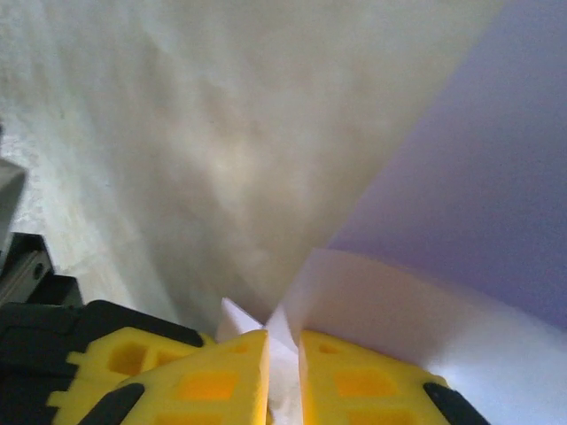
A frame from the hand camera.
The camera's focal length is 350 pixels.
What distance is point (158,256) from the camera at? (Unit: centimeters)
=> 14.8 centimeters.
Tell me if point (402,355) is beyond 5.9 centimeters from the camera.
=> Yes.
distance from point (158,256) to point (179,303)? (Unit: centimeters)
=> 2.2 centimeters.
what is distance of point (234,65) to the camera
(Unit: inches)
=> 3.8 inches.
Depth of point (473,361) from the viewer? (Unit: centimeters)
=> 6.9 centimeters.
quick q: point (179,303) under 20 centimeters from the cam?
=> Yes.
